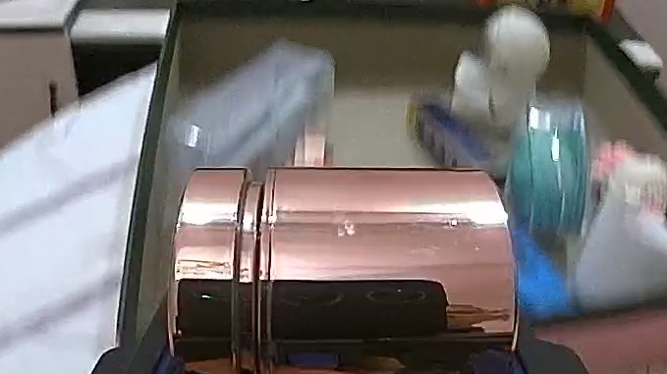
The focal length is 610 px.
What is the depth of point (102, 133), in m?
0.330
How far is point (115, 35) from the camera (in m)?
1.019
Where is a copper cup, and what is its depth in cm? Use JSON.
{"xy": [327, 294], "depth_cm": 9.3}
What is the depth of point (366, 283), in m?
0.094
